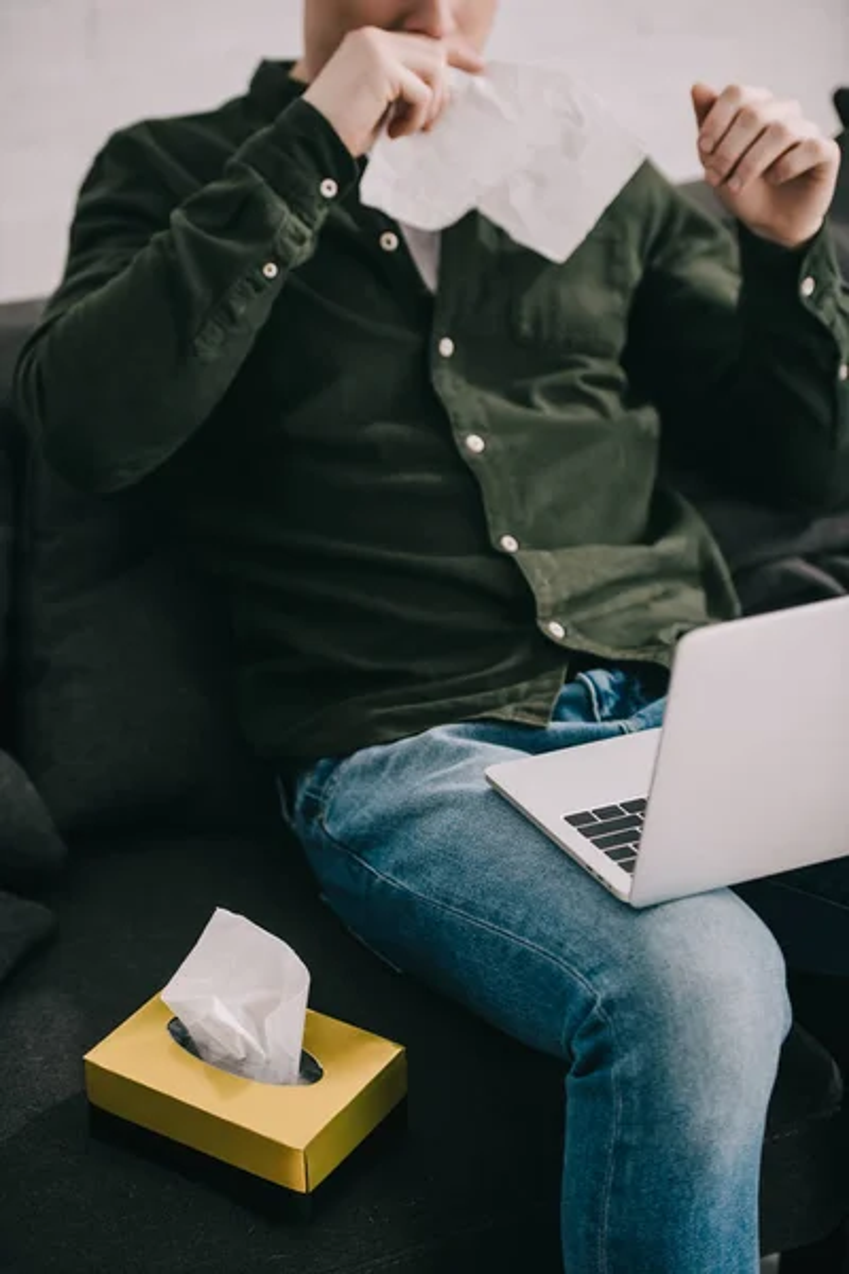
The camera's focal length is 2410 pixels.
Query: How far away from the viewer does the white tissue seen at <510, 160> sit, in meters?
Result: I'd estimate 1.90 meters.
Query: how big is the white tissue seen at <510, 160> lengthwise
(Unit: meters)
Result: Roughly 0.22 meters.
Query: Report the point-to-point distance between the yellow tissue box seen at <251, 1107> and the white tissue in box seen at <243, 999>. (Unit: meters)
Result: 0.08 meters
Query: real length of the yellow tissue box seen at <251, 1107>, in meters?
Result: 0.20 meters.
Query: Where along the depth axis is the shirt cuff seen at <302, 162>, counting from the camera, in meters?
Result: 1.79 meters.
